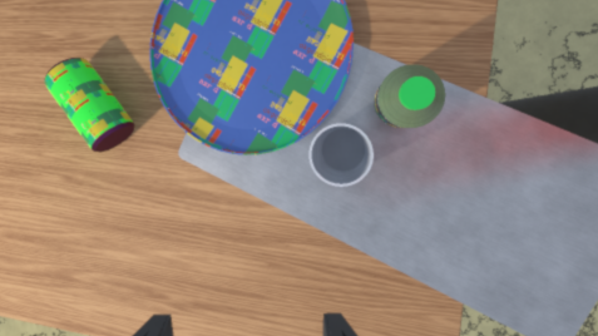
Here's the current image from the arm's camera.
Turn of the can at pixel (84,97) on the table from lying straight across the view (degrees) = 52
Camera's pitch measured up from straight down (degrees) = 10
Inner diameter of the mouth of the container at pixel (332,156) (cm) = 6.1
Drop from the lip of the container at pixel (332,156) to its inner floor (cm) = 9.3
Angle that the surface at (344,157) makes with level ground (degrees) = 0
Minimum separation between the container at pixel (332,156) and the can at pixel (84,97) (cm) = 25.5
